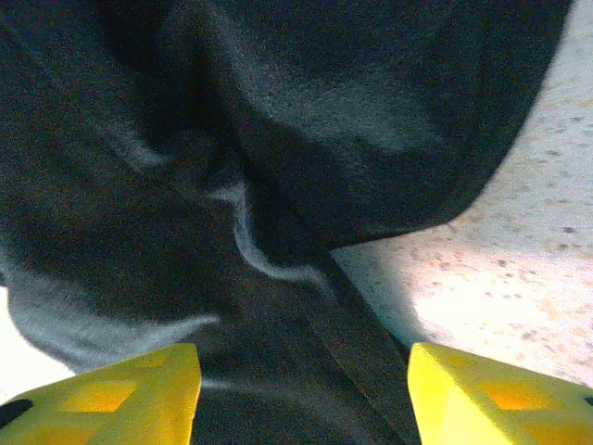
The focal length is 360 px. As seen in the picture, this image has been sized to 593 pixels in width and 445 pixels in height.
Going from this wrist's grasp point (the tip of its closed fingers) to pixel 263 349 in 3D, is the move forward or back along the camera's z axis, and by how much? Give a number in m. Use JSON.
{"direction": "forward", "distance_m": 0.039}

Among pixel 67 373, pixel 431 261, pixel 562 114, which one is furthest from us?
pixel 67 373

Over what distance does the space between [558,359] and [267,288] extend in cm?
10.2

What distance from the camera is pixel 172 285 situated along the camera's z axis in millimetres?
119

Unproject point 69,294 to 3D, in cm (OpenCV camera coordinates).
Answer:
(-6.7, 2.0, 10.6)

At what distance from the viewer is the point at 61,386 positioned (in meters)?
0.068

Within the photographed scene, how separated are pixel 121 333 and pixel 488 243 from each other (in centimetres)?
12.1

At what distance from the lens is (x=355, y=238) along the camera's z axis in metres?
0.120

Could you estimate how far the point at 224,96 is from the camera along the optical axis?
11.2 cm

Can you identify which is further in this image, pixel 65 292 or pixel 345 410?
pixel 345 410

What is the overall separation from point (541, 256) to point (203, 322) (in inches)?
4.47

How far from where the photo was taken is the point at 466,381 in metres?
0.068

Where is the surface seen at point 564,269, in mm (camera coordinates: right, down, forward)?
(84, 14, 114)

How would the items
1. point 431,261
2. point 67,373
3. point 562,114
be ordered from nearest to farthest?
point 562,114 < point 431,261 < point 67,373

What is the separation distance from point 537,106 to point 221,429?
159mm

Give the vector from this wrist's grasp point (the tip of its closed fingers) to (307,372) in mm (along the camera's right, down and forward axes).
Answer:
(2, 19, 40)

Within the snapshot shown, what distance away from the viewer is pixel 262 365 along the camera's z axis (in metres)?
0.134

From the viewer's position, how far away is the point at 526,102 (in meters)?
0.103

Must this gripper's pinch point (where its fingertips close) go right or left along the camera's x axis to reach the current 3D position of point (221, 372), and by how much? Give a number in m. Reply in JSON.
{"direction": "left", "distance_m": 0.030}

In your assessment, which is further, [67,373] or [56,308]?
[67,373]

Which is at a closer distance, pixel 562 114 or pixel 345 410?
pixel 562 114

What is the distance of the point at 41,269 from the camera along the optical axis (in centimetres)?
10.2

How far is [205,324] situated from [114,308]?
3.0cm

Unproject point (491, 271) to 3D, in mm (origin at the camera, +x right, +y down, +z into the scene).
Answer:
(64, 15, 120)

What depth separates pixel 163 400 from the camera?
0.070 meters

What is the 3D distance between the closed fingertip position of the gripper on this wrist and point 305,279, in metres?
0.034

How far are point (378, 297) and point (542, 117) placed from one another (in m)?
0.077
